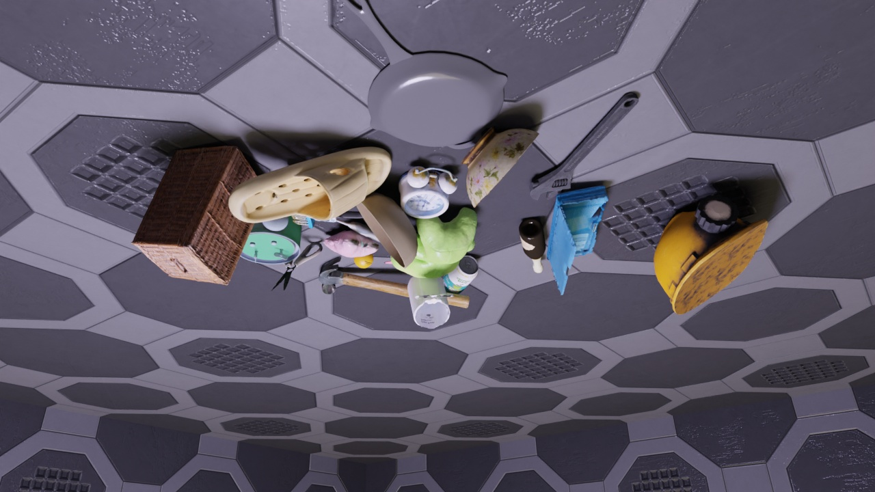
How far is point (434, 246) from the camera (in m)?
1.14
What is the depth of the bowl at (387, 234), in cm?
109.1
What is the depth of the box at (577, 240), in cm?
116.2
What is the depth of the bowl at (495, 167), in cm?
94.4
